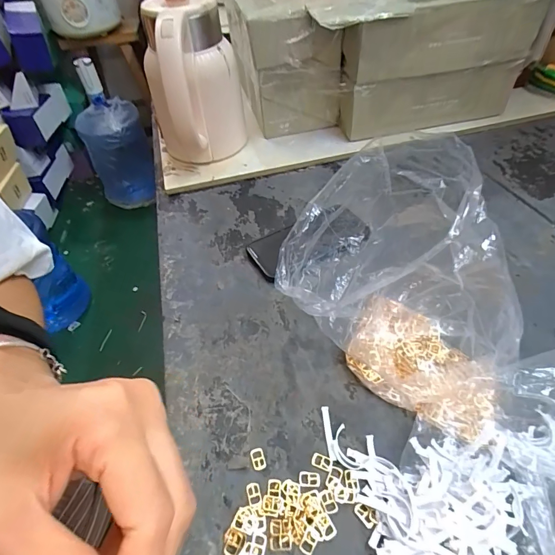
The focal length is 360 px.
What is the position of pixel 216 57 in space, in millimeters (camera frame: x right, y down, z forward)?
(-95, -343, 569)

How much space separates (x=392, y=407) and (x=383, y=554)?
12.3cm

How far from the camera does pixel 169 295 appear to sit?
18.68 inches

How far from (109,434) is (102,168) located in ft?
5.785

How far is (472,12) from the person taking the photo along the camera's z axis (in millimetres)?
526

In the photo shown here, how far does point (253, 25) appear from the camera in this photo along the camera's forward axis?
1.825 ft

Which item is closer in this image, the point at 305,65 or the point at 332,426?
the point at 332,426

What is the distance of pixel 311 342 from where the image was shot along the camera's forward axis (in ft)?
1.375

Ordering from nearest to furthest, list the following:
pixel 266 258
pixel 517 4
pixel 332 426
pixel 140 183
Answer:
pixel 332 426 → pixel 266 258 → pixel 517 4 → pixel 140 183

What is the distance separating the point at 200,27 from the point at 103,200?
57.85 inches

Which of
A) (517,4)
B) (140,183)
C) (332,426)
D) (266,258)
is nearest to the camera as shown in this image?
(332,426)

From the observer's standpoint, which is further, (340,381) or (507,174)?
(507,174)

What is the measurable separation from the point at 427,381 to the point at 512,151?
474 millimetres

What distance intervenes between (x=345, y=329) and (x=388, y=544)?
16.8cm

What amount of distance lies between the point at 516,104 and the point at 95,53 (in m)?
1.999

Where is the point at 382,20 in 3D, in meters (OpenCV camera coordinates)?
(0.150, -0.367, 0.521)

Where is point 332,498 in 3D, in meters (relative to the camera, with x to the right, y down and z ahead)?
(0.048, 0.191, 0.315)

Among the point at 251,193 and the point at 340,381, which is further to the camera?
the point at 251,193

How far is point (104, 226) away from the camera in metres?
1.713

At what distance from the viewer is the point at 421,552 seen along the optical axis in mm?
274

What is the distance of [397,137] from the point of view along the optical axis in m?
0.649

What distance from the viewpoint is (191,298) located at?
469mm

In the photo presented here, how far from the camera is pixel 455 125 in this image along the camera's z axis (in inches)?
25.98
